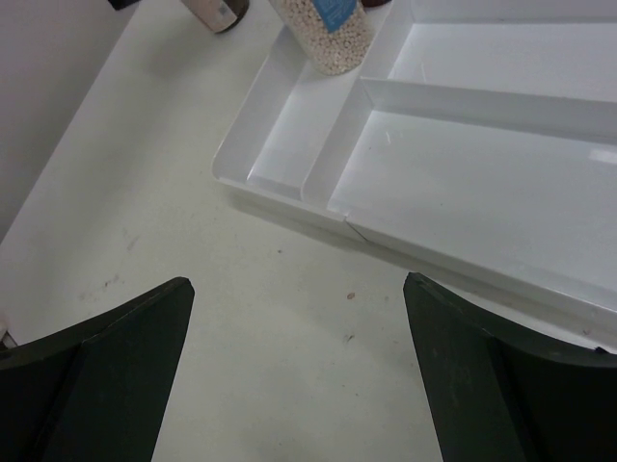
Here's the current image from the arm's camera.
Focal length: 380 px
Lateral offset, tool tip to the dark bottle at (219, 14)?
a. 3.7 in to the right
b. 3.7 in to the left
b
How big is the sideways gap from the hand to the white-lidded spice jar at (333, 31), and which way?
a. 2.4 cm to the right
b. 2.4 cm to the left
a
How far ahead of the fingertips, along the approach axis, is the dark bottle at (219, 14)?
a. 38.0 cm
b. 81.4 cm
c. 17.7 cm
a
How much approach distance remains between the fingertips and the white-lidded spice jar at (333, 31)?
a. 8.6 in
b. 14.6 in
a
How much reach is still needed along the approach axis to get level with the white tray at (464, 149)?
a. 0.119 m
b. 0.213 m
a
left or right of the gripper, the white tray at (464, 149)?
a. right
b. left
a
